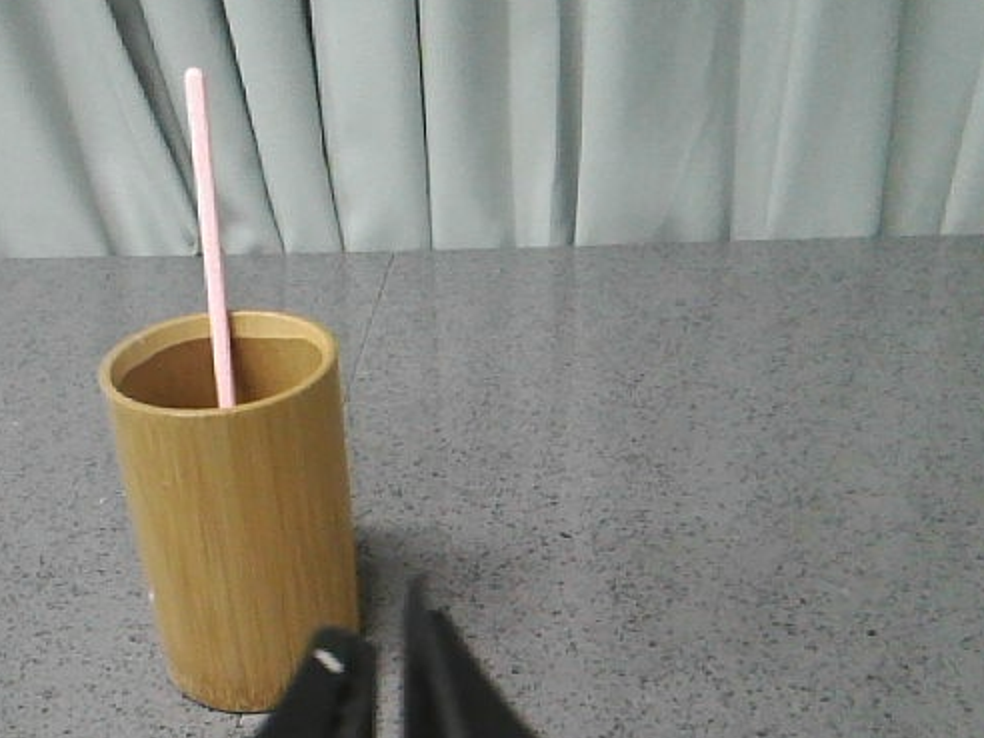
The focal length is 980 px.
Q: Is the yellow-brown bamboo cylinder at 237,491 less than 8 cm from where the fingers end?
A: No
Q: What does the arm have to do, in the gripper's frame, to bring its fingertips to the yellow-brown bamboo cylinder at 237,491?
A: 4.6 cm left, then 6.1 cm down, then 19.4 cm forward
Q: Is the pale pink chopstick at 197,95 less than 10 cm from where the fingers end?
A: No
